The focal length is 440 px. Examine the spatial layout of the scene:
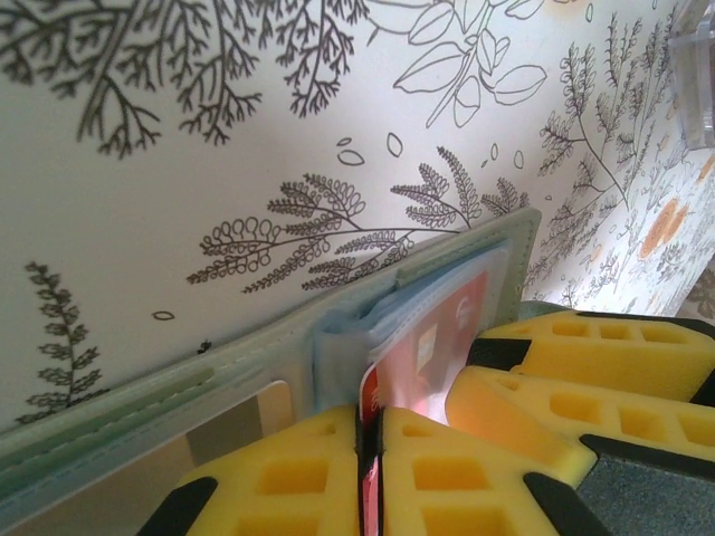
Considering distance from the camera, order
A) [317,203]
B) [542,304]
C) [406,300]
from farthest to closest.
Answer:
[542,304] > [406,300] > [317,203]

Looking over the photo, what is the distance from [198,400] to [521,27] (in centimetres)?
9.5

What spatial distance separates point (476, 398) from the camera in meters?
0.10

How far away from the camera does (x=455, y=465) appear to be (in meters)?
0.07

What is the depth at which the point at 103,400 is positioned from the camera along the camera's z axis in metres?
0.06

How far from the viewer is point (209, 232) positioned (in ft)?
0.21

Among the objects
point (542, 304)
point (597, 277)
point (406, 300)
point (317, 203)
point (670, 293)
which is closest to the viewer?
point (317, 203)

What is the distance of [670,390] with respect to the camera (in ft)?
0.38

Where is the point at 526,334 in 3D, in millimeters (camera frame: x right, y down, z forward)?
(49, 19, 128)

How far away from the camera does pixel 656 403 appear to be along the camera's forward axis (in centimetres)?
9.1

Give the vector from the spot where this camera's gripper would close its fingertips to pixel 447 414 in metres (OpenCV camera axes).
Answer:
(0.021, 0.005, 0.022)

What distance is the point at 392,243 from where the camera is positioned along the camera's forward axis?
9.4 cm

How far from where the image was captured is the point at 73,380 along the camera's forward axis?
0.06 meters

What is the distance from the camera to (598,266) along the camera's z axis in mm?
209

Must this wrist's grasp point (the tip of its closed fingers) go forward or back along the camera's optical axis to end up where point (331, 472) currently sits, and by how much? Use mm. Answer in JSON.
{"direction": "back", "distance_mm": 28}

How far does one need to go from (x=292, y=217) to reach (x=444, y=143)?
0.04m

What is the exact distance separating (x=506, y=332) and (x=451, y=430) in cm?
6.1

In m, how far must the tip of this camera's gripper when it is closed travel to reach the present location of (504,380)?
0.04

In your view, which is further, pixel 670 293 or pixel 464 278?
pixel 670 293

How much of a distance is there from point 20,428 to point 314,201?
5.3 centimetres

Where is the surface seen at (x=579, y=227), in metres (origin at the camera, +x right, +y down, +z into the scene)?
(0.084, -0.016, 0.166)

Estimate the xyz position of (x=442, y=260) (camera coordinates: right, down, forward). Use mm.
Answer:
(20, -2, 107)

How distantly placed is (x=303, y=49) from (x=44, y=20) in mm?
30

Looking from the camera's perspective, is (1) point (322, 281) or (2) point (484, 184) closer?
(1) point (322, 281)

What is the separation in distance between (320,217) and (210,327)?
0.03 meters

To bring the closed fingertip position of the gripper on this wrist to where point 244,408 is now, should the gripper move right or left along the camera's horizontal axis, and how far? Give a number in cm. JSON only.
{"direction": "left", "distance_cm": 2.3}
